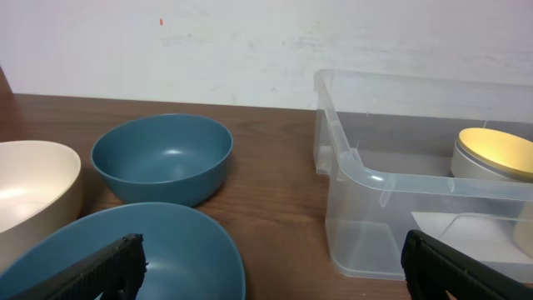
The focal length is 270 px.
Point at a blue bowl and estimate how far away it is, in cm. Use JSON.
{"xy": [162, 158], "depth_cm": 40.4}
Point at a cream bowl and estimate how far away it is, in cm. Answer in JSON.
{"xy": [32, 192], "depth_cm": 33.1}
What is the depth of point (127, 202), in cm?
30.2
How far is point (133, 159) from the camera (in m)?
0.38
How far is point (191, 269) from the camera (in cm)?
24.9
